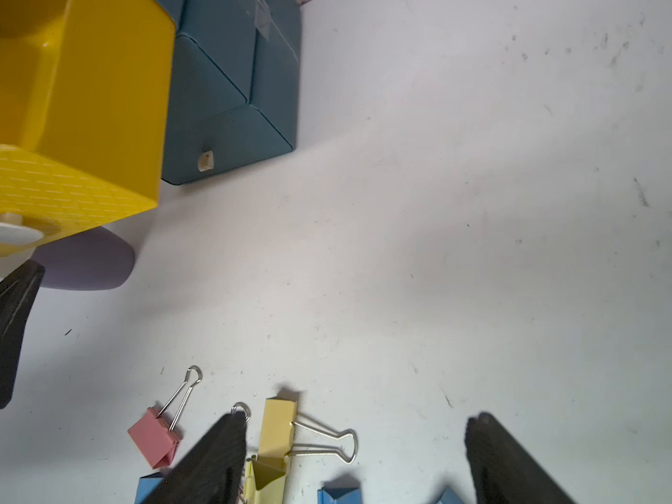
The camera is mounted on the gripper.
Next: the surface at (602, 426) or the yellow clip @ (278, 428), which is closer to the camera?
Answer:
surface at (602, 426)
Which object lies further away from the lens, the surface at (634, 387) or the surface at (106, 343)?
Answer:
surface at (106, 343)
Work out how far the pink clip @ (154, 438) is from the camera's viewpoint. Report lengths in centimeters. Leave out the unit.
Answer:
32.1
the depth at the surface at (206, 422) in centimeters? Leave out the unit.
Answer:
31.4
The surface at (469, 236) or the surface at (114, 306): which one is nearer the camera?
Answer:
surface at (469, 236)
